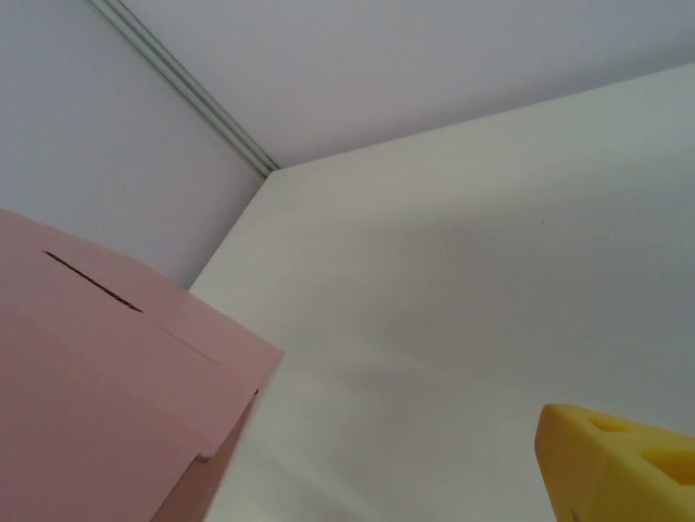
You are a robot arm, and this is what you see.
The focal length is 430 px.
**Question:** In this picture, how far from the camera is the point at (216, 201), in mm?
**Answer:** 819mm

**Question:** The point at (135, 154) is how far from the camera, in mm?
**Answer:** 723mm

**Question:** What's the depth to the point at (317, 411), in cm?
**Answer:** 38.8cm

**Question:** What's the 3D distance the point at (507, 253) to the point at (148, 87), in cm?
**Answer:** 68.0cm

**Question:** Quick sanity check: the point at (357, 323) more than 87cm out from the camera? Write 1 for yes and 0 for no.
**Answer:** 0

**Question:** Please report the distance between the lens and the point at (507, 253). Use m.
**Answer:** 0.361m

